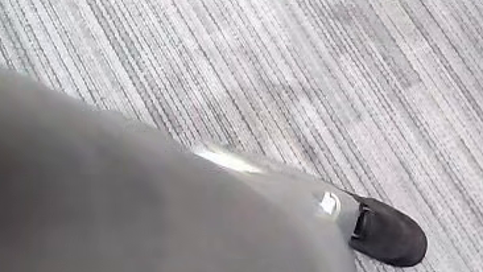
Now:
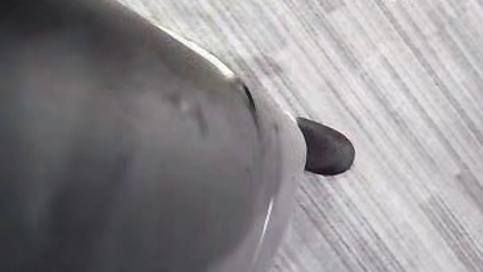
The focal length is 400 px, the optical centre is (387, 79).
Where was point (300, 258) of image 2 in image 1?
out of view
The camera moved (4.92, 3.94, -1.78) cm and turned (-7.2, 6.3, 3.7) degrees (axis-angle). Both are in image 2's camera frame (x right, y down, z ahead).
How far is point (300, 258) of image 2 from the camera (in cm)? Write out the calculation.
Same point in image 1: out of view, so can't triangulate
Depth by eye ≈ 51.3 cm
